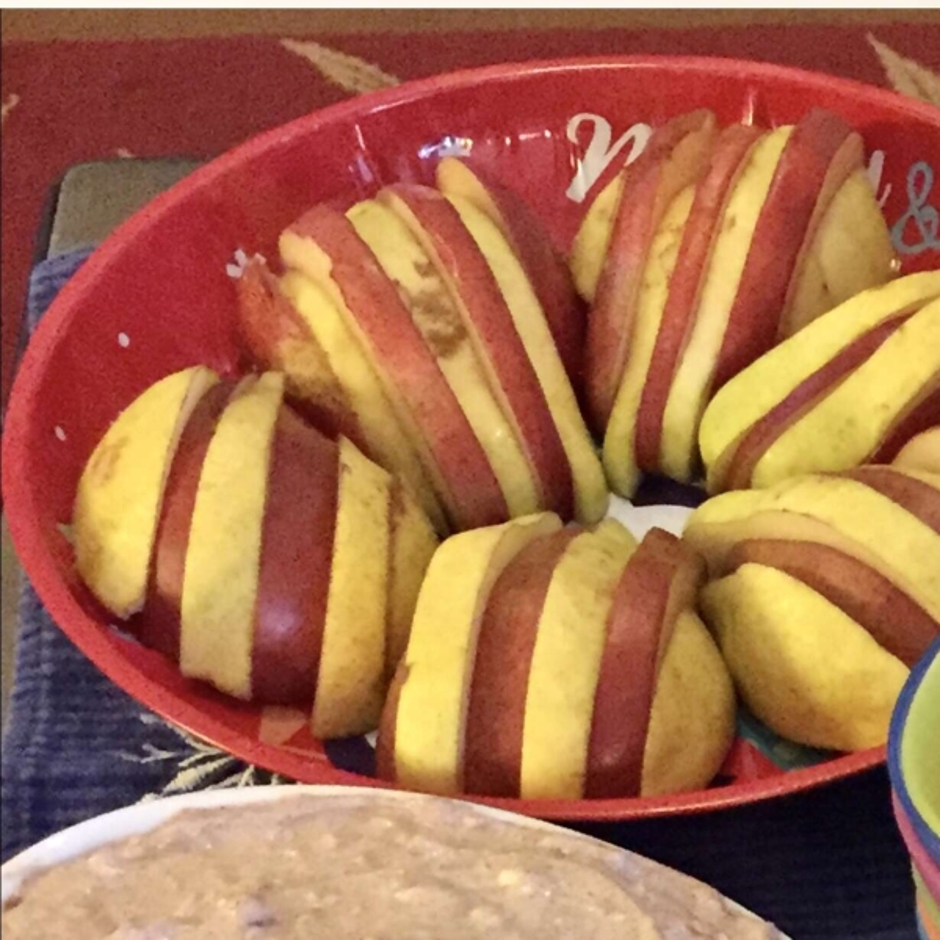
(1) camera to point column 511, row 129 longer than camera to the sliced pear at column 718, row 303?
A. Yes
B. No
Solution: A. Yes
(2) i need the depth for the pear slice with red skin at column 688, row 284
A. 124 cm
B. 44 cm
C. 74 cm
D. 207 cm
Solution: B. 44 cm
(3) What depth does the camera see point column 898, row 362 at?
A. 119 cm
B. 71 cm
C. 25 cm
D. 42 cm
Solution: D. 42 cm
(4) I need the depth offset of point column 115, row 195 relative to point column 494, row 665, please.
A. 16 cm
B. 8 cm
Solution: A. 16 cm
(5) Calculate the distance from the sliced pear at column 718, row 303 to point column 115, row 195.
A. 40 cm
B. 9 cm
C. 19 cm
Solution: C. 19 cm
